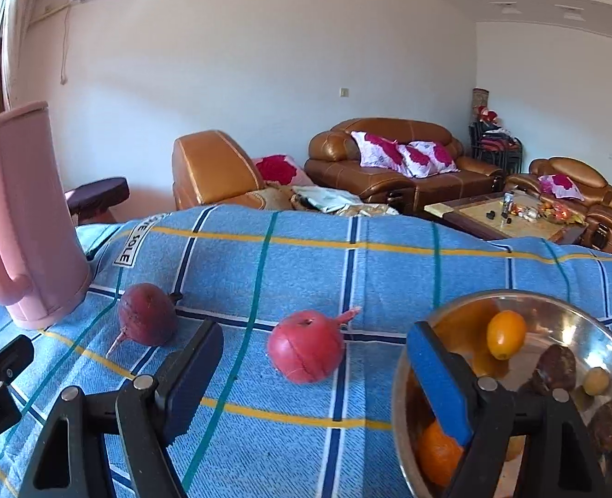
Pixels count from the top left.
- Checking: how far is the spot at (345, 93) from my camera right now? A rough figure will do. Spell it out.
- Two hundred forty-eight centimetres.
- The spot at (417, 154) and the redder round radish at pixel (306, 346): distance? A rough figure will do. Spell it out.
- Two hundred fifty-eight centimetres.
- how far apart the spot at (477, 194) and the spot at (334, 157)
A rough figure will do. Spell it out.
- One hundred fifty-seven centimetres.
